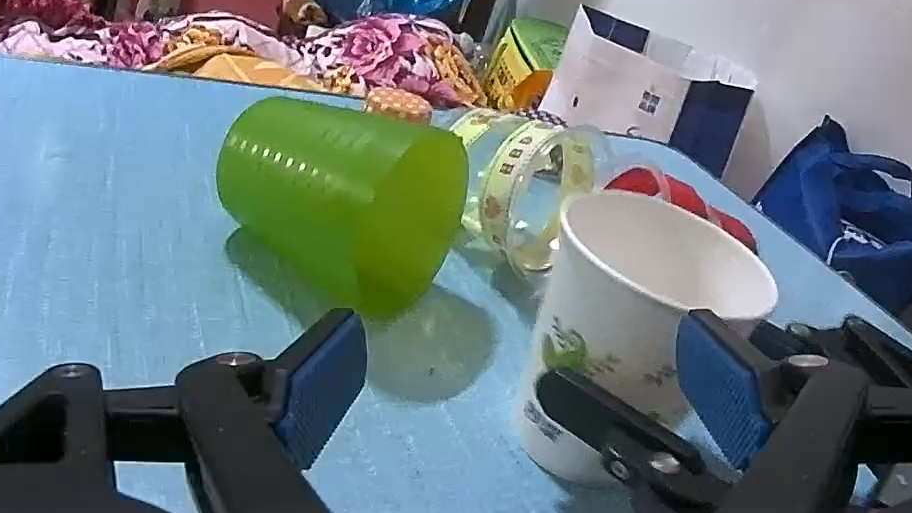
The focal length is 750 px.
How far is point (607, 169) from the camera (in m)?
0.515
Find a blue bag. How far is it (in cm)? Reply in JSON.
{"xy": [806, 195], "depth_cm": 81.0}
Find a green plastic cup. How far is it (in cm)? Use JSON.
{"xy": [350, 195], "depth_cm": 25.0}
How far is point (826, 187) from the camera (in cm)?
82.0
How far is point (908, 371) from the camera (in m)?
0.229
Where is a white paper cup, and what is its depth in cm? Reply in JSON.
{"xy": [628, 344], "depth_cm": 20.4}
